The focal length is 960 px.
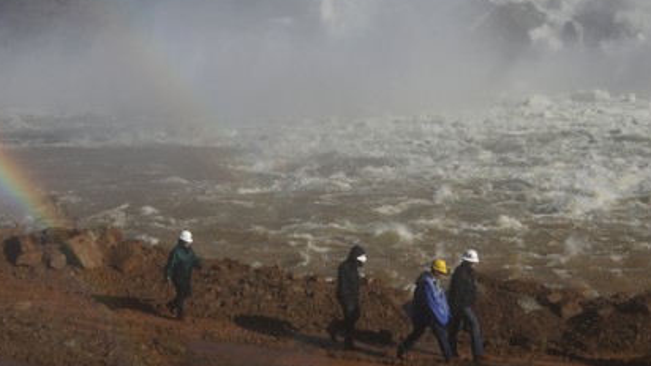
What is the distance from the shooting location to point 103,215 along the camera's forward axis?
1899 cm

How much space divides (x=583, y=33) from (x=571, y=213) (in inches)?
900

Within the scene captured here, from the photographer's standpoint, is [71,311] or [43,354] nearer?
[43,354]

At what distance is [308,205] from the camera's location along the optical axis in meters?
19.3

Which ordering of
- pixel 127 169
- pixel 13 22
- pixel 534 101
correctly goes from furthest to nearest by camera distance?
pixel 13 22 > pixel 534 101 > pixel 127 169

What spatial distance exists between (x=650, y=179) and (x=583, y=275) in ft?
25.3

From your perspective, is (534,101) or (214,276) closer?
(214,276)

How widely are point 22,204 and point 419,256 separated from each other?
9492 millimetres

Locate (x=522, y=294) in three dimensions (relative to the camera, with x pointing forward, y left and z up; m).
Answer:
(10.93, -2.22, -1.26)

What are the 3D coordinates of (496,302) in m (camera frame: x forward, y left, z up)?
(10.44, -1.85, -1.29)

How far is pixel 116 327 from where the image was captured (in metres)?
9.05

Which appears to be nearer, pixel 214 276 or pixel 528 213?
pixel 214 276

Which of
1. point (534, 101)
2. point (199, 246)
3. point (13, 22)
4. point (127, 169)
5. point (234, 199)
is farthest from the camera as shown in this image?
point (13, 22)

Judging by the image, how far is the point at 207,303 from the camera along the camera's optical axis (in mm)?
10279

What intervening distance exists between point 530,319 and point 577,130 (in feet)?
58.8

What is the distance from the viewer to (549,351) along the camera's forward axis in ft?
30.6

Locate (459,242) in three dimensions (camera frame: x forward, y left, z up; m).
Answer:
(15.99, -2.20, -0.99)

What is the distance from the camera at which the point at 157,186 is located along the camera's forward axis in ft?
72.5

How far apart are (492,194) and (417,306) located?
469 inches

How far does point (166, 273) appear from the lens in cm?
957

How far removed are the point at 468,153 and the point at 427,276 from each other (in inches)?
647

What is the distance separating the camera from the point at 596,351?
369 inches

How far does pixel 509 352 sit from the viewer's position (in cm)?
913
